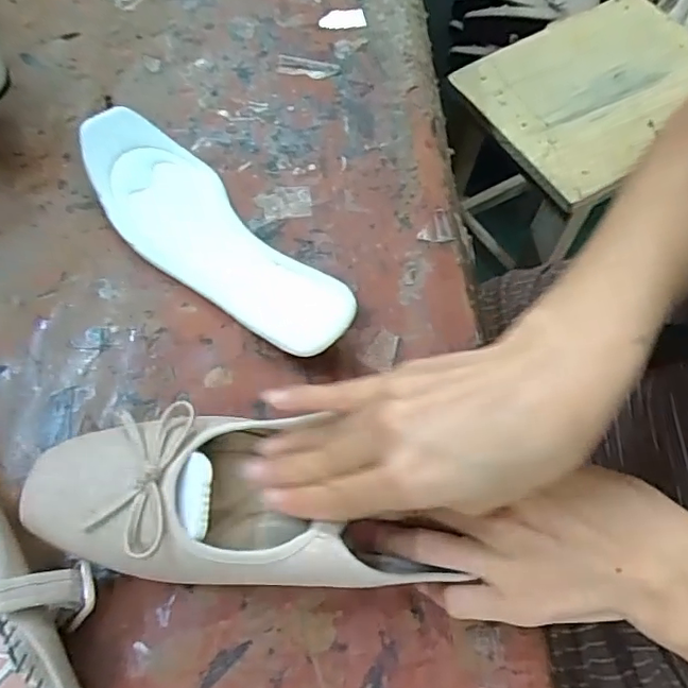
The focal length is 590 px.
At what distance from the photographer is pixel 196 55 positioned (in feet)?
1.590

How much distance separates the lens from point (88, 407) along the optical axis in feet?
1.155

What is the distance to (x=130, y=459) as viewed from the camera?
0.290 m

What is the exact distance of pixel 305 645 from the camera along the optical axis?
0.984 feet

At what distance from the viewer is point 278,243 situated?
40.2cm

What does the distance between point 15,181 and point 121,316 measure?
14.4 cm

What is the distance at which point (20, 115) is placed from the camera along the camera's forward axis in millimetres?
451

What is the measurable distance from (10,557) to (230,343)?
0.161 m

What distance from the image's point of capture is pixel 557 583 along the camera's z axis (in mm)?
264

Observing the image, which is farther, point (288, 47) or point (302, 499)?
point (288, 47)

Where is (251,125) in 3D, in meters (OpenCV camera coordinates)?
(-0.070, -0.165, 0.450)

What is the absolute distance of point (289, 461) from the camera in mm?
292

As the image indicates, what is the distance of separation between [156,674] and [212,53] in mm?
444

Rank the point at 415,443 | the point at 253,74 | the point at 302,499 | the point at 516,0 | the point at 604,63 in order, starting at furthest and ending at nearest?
the point at 516,0
the point at 604,63
the point at 253,74
the point at 302,499
the point at 415,443

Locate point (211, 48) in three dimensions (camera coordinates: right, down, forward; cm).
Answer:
(-10.8, -24.2, 48.8)

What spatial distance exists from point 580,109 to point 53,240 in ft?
2.066

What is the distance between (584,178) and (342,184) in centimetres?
38.4

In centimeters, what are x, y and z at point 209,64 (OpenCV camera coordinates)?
(-10.9, -22.6, 48.1)

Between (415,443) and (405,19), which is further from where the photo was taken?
(405,19)

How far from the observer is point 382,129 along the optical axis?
0.449 meters

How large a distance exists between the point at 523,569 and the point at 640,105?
0.679m

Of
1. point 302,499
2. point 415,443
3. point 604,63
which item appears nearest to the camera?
point 415,443

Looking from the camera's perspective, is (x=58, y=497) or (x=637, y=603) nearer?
(x=637, y=603)
